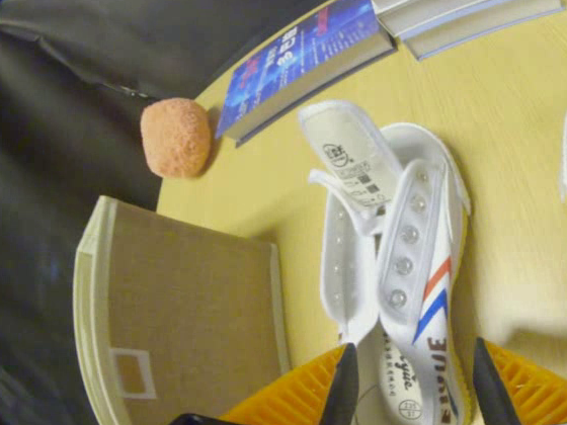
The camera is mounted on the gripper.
- the point at (467, 184) distance to camera (cm): 20.5
- distance from camera to the point at (493, 205) (cm): 18.7
- the point at (290, 115) z distance from camera (cm): 39.7
- the point at (287, 306) depth (cm): 30.6
- distant one of the point at (157, 158), the point at (214, 262): point at (157, 158)
- the point at (175, 63) camera depth (cm): 74.1
- the point at (214, 262)–the point at (287, 306) distance (cm): 8.6
